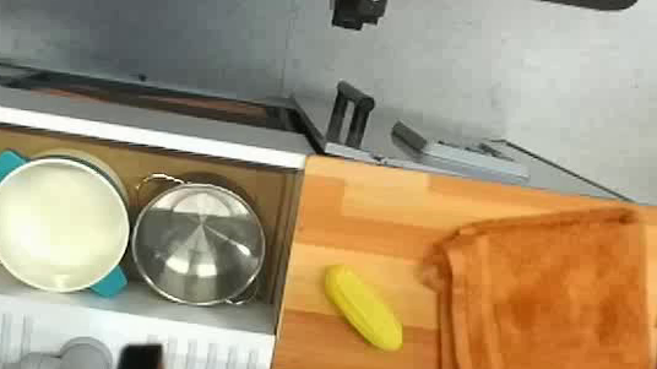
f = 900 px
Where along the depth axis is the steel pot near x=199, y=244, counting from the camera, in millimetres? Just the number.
826
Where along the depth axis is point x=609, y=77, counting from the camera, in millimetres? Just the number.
1375
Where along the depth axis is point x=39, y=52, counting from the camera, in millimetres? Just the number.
1290
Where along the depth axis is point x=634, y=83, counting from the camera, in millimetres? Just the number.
1379
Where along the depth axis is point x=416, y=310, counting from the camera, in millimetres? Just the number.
792
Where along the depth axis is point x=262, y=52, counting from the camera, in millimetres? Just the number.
1320
